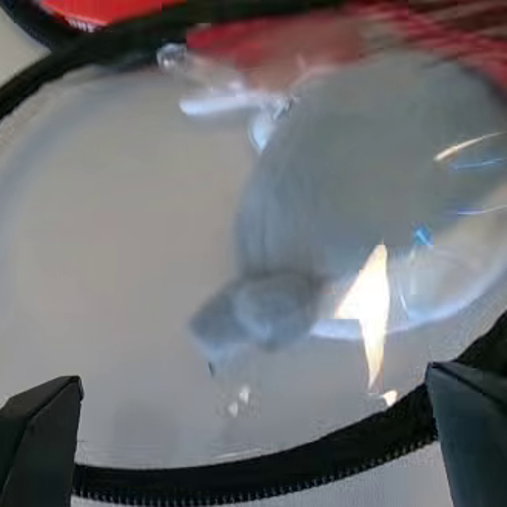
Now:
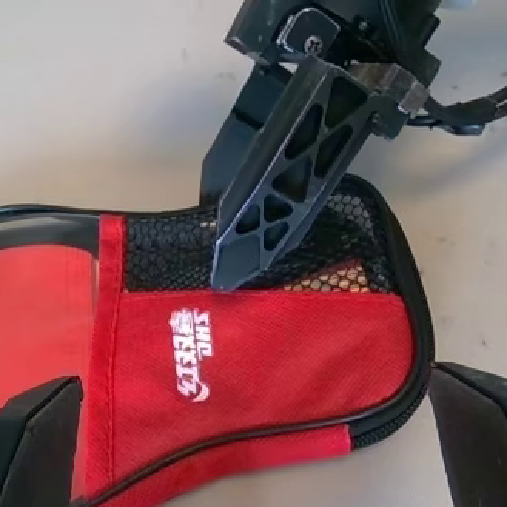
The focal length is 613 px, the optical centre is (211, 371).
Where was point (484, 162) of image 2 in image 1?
out of view
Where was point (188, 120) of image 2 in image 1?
out of view
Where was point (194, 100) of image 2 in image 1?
out of view
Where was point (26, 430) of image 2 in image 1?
on the gripper
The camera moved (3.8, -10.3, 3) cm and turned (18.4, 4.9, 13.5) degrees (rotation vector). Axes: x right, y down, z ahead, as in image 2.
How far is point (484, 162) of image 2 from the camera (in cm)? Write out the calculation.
Match in image 1: out of view, so can't triangulate
Depth ≈ 27.0 cm
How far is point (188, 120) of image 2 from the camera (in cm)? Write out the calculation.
Match in image 1: out of view, so can't triangulate
Depth ≈ 32.6 cm
